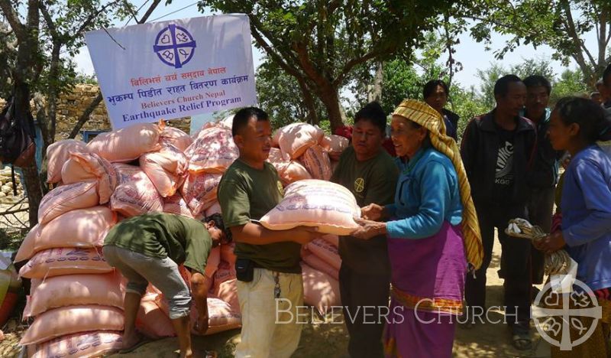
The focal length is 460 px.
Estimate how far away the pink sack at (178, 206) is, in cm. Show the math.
Edge pixels: (163, 209), (194, 216)
Actual size ≈ 25.4 cm
Size in pixels = √((194 − 163)² + (216 − 209)²) = 32 px
Distance = focal length × actual size ÷ size in pixels = 460 × 25.4 ÷ 32 = 365.1 cm
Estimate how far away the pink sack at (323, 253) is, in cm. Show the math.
Edge pixels: (307, 243), (340, 265)
Actual size ≈ 32.3 cm
Size in pixels = √((340 − 307)² + (265 − 243)²) = 40 px
Distance = focal length × actual size ÷ size in pixels = 460 × 32.3 ÷ 40 = 371.4 cm
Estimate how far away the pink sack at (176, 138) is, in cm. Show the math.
Edge pixels: (161, 131), (190, 144)
Actual size ≈ 27.5 cm
Size in pixels = √((190 − 161)² + (144 − 131)²) = 32 px
Distance = focal length × actual size ÷ size in pixels = 460 × 27.5 ÷ 32 = 395.3 cm
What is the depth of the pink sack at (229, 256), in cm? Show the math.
Edge pixels: (226, 244), (230, 266)
Actual size ≈ 17.8 cm
Size in pixels = √((230 − 226)² + (266 − 244)²) = 22 px
Distance = focal length × actual size ÷ size in pixels = 460 × 17.8 ÷ 22 = 372.2 cm
